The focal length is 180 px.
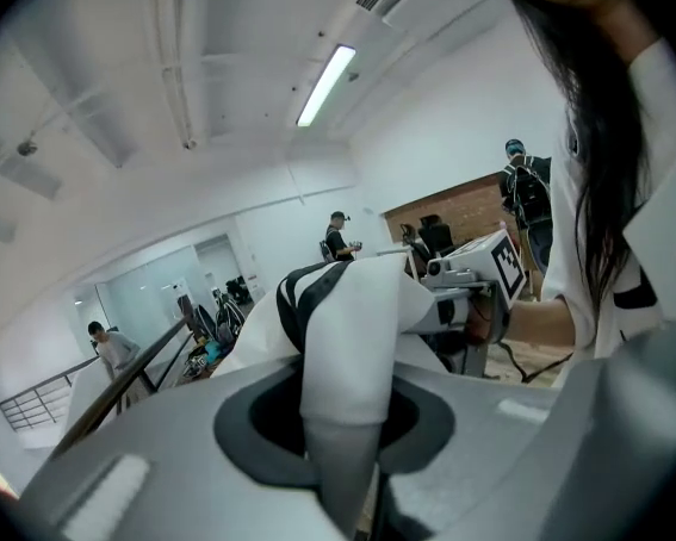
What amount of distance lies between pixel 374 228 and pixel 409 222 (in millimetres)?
776

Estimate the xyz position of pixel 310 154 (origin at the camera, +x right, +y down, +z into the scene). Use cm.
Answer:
(-47.1, -208.5, 284.1)

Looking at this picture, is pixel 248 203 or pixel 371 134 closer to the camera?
pixel 248 203

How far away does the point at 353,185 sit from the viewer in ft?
10.855

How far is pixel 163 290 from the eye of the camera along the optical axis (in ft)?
9.541

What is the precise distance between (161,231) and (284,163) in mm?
2157

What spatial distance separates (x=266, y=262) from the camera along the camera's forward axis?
2.652 meters

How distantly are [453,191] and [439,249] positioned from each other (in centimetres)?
91.3

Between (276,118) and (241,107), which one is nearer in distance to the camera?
(241,107)

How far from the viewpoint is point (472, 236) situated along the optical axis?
217.5 centimetres

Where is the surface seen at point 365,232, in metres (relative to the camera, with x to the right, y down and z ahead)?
(0.544, -0.738, 3.479)

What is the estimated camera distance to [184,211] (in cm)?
194.8

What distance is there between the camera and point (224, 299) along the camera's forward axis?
137.9cm

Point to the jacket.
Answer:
(342,350)

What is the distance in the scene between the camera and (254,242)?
2.549 m

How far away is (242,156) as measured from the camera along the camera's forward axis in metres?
2.288

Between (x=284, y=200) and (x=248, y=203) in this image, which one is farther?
(x=284, y=200)

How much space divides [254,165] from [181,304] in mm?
2337
